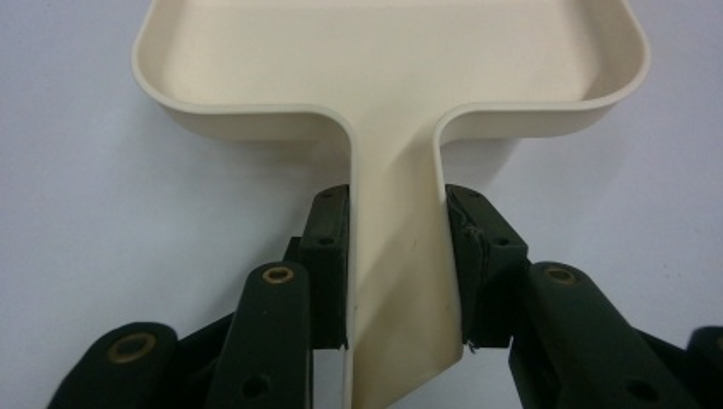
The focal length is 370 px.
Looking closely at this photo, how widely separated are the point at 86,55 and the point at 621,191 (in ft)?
0.892

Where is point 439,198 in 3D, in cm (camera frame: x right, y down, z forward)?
(1.9, -0.2, 9.3)

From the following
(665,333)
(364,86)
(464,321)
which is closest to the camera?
(464,321)

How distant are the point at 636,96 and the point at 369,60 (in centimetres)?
14.3

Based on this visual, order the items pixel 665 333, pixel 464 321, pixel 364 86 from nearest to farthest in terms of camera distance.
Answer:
pixel 464 321 → pixel 364 86 → pixel 665 333

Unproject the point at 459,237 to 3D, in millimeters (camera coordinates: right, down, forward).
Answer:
(22, 7, 82)

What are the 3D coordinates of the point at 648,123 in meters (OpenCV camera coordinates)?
(0.141, -0.040, 0.180)

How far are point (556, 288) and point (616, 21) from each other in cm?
11.1

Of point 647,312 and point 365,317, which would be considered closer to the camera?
point 365,317

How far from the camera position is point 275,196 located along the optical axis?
0.166 m

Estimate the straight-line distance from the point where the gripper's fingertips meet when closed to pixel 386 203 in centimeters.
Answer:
1.5

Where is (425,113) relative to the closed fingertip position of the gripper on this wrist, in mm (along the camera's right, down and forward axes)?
(11, -37, 7)

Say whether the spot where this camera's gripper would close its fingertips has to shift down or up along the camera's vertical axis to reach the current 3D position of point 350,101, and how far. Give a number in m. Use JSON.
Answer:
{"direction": "up", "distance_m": 0.043}

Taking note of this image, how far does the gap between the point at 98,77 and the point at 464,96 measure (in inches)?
7.07

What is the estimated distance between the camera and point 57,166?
16.9cm

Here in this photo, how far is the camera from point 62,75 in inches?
7.30

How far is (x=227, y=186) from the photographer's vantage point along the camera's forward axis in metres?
0.167

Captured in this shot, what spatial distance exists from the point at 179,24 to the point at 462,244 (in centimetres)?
13.5

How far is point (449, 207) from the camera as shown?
0.090m

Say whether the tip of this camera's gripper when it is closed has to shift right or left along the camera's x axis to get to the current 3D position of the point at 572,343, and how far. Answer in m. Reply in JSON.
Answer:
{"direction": "right", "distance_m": 0.021}

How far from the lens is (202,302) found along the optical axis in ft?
0.503

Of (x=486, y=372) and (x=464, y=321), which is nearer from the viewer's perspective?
(x=464, y=321)

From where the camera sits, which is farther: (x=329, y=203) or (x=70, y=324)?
(x=70, y=324)

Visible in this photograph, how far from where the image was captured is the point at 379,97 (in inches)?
4.97

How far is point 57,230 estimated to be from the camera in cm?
16.0

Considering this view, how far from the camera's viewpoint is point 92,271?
0.510ft

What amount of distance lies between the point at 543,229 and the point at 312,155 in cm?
10.9
